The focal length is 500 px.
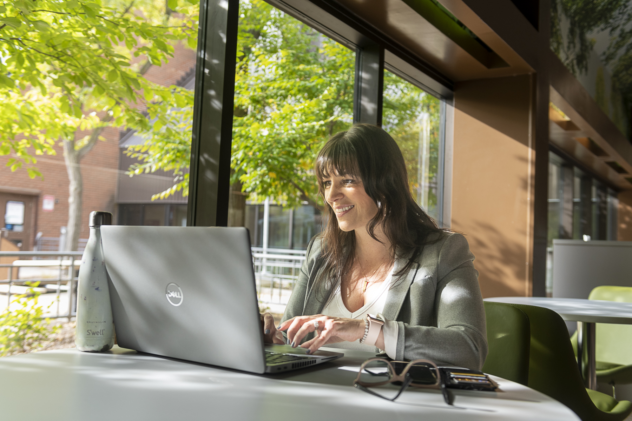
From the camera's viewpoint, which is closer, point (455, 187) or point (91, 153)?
point (91, 153)

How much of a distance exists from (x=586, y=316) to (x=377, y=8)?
1.95 meters

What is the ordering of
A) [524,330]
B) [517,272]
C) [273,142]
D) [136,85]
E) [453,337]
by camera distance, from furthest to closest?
[517,272] > [273,142] > [136,85] > [524,330] > [453,337]

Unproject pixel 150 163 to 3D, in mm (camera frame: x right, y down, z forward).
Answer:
(-655, -185, 1955)

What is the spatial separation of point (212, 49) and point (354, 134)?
793 mm

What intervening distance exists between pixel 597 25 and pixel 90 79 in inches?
263

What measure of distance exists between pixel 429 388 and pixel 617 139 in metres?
8.60

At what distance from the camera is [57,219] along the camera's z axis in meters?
1.65

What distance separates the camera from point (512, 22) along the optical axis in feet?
11.7

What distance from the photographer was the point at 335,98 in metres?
3.08

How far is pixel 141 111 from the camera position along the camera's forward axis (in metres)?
1.92

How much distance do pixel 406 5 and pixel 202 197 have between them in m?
1.70

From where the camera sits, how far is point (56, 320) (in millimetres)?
1667

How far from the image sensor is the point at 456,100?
4379 mm

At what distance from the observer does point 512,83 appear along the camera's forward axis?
4.14 metres

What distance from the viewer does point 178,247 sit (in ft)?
3.16

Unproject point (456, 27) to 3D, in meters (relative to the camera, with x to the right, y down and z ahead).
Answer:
(0.98, -1.28, 3.45)

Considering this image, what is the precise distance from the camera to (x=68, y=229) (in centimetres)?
168

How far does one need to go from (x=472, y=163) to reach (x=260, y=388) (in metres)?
3.77

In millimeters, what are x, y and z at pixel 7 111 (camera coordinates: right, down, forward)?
(-947, -303, 1519)

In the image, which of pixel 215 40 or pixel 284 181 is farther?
pixel 284 181

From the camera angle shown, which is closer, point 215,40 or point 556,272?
point 215,40

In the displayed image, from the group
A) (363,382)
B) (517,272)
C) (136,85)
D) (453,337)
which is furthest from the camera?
(517,272)
